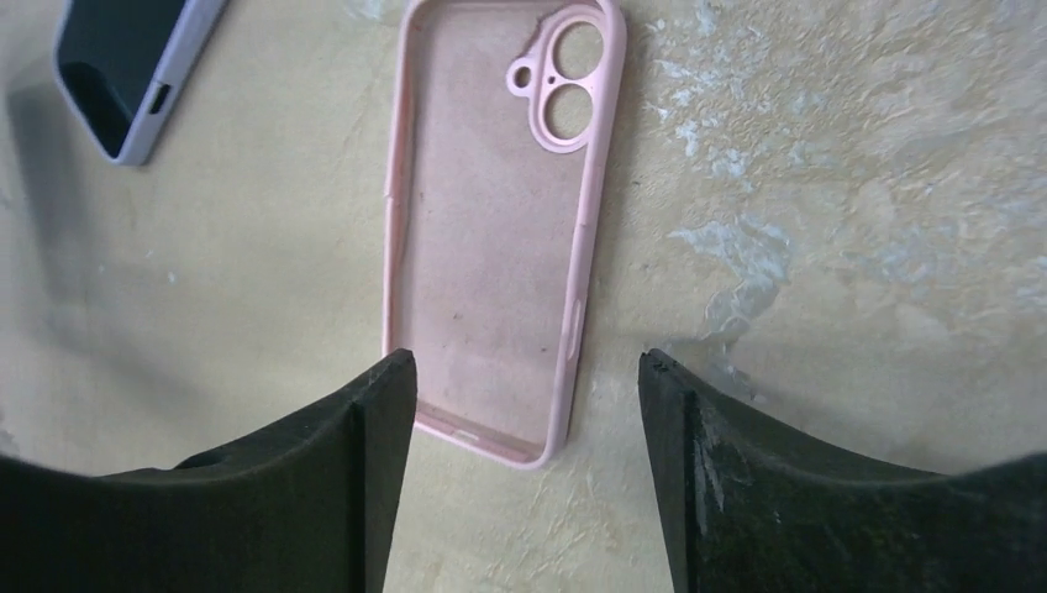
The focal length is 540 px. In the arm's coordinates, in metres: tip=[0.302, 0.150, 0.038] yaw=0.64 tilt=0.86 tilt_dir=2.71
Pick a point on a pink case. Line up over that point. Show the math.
Pink case: at (492, 184)
Where the gripper would land: (564, 342)
Offset right in the picture ≈ -0.030 m
Offset up in the picture ≈ 0.051 m
Picture right, in the arm's axes = (cos(yaw), sin(yaw)) = (cos(0.64), sin(0.64)) = (0.802, 0.597)
Picture up, in the arm's axes = (-sin(yaw), cos(yaw)) = (-0.597, 0.802)
Move = offset right · picture right + offset up · picture up = -0.030 · (0.802, 0.597) + 0.051 · (-0.597, 0.802) = (-0.055, 0.023) m
New position = tip + move = (0.302, 0.150) + (-0.055, 0.023) = (0.247, 0.173) m
Distance to move = √((-0.055)² + 0.023²) = 0.060 m
Lined up before moving (within 0.02 m)? 0.060 ≥ 0.02, so no
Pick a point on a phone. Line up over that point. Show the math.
Phone: at (129, 43)
Where the gripper would land: (564, 342)
Offset right in the picture ≈ -0.214 m
Offset up in the picture ≈ 0.118 m
Picture right, in the arm's axes = (cos(yaw), sin(yaw)) = (cos(0.64), sin(0.64)) = (0.802, 0.597)
Picture up, in the arm's axes = (-sin(yaw), cos(yaw)) = (-0.597, 0.802)
Move = offset right · picture right + offset up · picture up = -0.214 · (0.802, 0.597) + 0.118 · (-0.597, 0.802) = (-0.242, -0.033) m
New position = tip + move = (0.302, 0.150) + (-0.242, -0.033) = (0.060, 0.117) m
Distance to move = √((-0.242)² + (-0.033)²) = 0.244 m
Lined up before moving (within 0.02 m)? 0.244 ≥ 0.02, so no
